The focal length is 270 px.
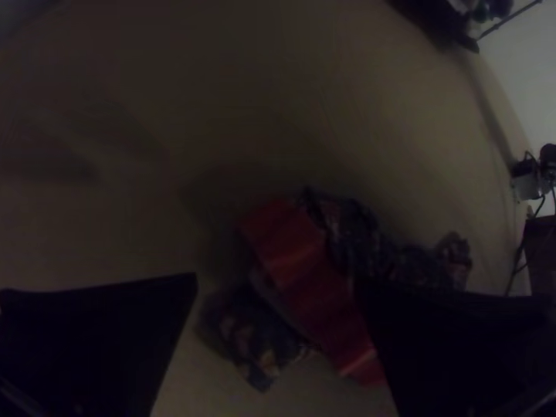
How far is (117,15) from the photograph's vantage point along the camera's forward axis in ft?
0.616

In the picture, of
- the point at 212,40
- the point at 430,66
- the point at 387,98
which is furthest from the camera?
the point at 430,66

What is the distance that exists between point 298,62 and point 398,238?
20.6cm

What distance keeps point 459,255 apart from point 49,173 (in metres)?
0.423

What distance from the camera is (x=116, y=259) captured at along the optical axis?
0.168 m

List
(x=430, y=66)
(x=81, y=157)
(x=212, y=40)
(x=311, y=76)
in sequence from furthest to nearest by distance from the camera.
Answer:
(x=430, y=66)
(x=311, y=76)
(x=212, y=40)
(x=81, y=157)

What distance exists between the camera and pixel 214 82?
0.212m

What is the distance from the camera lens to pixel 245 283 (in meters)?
0.194

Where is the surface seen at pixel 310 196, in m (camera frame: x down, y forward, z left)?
(-0.008, 0.173, -0.021)

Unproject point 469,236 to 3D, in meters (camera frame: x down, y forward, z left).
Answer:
(0.037, 0.298, -0.265)

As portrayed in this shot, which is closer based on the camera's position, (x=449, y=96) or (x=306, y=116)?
(x=306, y=116)

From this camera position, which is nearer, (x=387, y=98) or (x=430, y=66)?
(x=387, y=98)

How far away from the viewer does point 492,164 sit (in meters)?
0.355

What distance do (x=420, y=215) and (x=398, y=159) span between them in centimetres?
6.7

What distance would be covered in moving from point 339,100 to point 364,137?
4.6 centimetres

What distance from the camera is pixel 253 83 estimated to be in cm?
22.4

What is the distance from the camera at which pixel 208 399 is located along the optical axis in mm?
170

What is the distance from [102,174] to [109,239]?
5.0cm

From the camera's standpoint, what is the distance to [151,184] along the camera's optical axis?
0.605 ft

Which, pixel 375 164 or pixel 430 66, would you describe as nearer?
pixel 375 164

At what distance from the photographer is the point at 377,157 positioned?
25.6 cm

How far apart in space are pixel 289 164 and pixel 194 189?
0.082m

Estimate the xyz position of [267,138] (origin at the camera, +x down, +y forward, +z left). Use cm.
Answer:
(-5.9, 22.0, 0.9)
